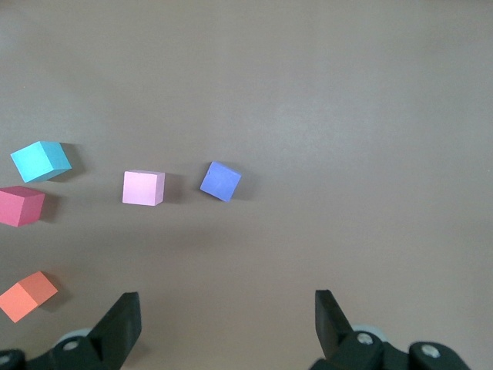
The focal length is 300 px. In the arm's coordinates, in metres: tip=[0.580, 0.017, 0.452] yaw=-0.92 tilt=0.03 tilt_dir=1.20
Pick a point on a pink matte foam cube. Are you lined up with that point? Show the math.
Pink matte foam cube: pixel (142, 185)
Where the gripper would land: (245, 195)
Gap right in the image ≈ -0.189 m
Gap up in the image ≈ 0.029 m
Image right, in the arm's axes = (cos(yaw), sin(yaw)) = (cos(-0.92), sin(-0.92)) = (0.606, -0.796)
Image up, in the arm's axes = (-sin(yaw), cos(yaw)) = (0.796, 0.606)
Move = gap right × image right + gap up × image up = -0.189 × (0.606, -0.796) + 0.029 × (0.796, 0.606) = (-0.091, 0.168) m
New position = tip + move = (0.580, 0.017) + (-0.091, 0.168) = (0.489, 0.185) m
Distance to move = √((-0.091)² + 0.168²) = 0.191 m
Lined up (within 0.02 m)? 0.191 ≥ 0.02, so no
